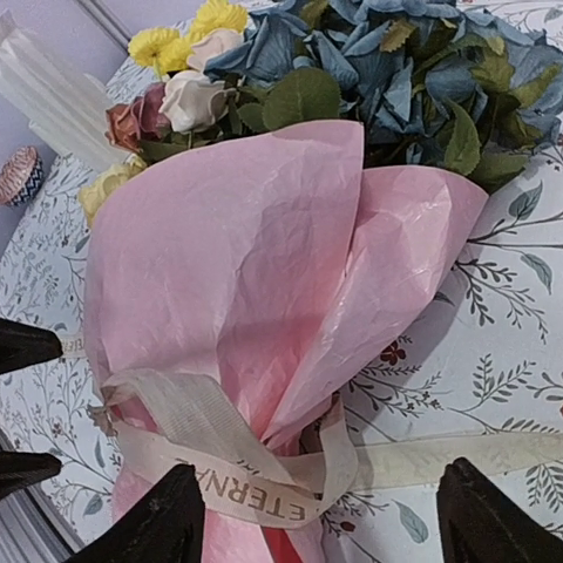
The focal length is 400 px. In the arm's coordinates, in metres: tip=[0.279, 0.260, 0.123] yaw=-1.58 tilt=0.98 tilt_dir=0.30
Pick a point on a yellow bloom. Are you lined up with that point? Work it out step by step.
Yellow bloom: at (144, 47)
Going straight down, the gripper lands at: (410, 471)
Error right in the image ~ -0.164 m
Error up in the image ~ 0.331 m
Image right, in the arm's axes = (cos(yaw), sin(yaw)) = (cos(-1.58), sin(-1.58)) = (-0.009, -1.000)
Image up, in the arm's axes = (-sin(yaw), cos(yaw)) = (1.000, -0.009)
Move = error right * image right + error up * image up = -0.164 * (-0.009, -1.000) + 0.331 * (1.000, -0.009) = (0.332, 0.161) m
New position = tip + move = (0.279, 0.260) + (0.332, 0.161) = (0.611, 0.421) m
Distance to move = sqrt(0.332**2 + 0.161**2) = 0.369 m
Lined up (within 0.02 m)? 0.369 >= 0.02, so no
